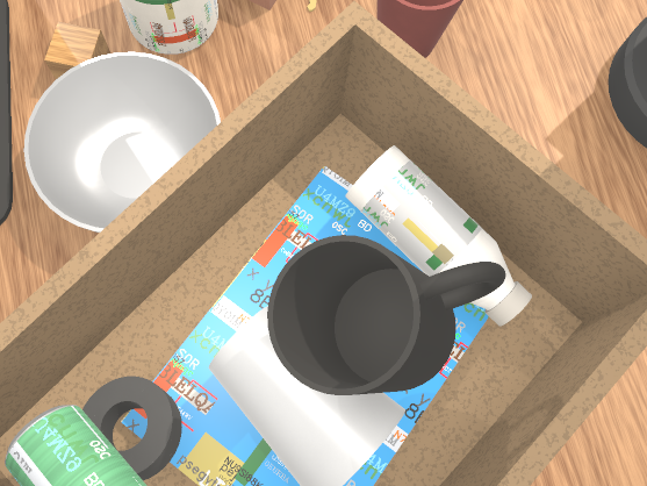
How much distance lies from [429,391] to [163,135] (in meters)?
0.274

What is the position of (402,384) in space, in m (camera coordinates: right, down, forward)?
(0.040, 0.072, 0.356)

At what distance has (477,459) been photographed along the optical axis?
0.440m

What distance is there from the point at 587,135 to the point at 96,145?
0.379m

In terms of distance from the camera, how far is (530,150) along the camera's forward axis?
0.418 metres

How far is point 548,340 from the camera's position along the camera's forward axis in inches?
19.89

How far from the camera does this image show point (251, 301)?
491mm

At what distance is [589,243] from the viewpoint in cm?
42.8

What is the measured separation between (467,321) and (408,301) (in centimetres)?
9.9

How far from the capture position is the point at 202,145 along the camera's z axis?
40.8 cm

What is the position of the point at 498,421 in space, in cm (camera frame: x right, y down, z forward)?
(11.8, 12.1, 47.8)

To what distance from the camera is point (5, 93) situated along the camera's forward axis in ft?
1.745

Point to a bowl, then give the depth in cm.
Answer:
[113,133], 53.2 cm

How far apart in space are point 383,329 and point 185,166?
0.151 meters

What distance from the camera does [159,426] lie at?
0.437 metres
